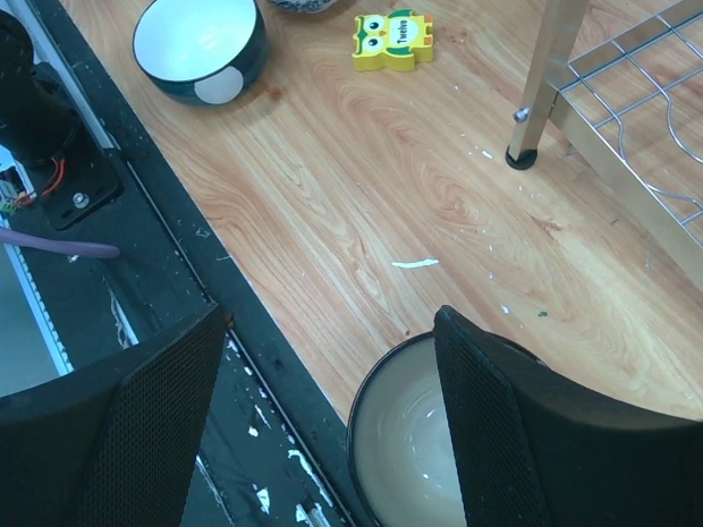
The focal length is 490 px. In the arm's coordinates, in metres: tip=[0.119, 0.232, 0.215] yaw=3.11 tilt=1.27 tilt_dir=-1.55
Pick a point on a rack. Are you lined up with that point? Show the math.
Rack: pixel (689, 107)
Spot straight below the gripper: (380, 380)
Gap right in the picture: about 0.236 m
Gap up in the picture: about 0.207 m
Picture right, in the arm's axes = (cos(yaw), sin(yaw)) = (cos(3.11), sin(3.11)) = (-1.000, 0.032)
Picture up, in the arm's axes = (-sin(yaw), cos(yaw)) = (-0.032, -1.000)
Move = gap right * picture right + gap up * picture up = 0.236 * (-1.000, 0.032) + 0.207 * (-0.032, -1.000) = (-0.243, -0.199) m
Goal = tip + move = (0.119, 0.232) + (-0.243, -0.199) = (-0.124, 0.033) m
Length of the move = sqrt((-0.243)^2 + (-0.199)^2) = 0.314 m
Lined up (within 0.02 m)? 0.314 >= 0.02, so no
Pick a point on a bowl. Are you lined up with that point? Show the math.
Bowl: pixel (200, 44)
Spot straight below the gripper: (380, 380)
Gap right in the picture: about -0.161 m
Gap up in the picture: about 0.305 m
Picture right, in the arm's axes = (cos(yaw), sin(yaw)) = (cos(3.11), sin(3.11)) = (-1.000, 0.032)
Picture up, in the arm's axes = (-sin(yaw), cos(yaw)) = (-0.032, -1.000)
Move = gap right * picture right + gap up * picture up = -0.161 * (-1.000, 0.032) + 0.305 * (-0.032, -1.000) = (0.151, -0.310) m
Goal = tip + move = (0.119, 0.232) + (0.151, -0.310) = (0.270, -0.078) m
Length of the move = sqrt(0.151^2 + (-0.310)^2) = 0.345 m
Lined up (within 0.02 m)? 0.345 >= 0.02, so no
